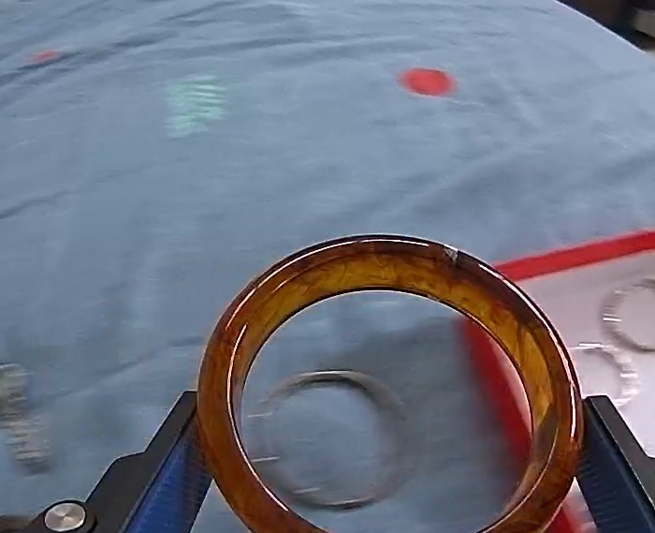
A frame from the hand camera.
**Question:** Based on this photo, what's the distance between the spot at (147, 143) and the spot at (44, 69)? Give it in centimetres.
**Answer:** 22.2 cm

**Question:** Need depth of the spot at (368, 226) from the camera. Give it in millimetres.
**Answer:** 348 mm

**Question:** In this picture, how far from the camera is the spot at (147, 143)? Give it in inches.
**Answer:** 16.5 in

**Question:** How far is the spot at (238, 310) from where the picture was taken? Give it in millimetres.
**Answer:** 115 mm

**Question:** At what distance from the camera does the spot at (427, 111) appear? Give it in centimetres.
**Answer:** 44.3 cm

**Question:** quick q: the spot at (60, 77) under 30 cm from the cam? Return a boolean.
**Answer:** false

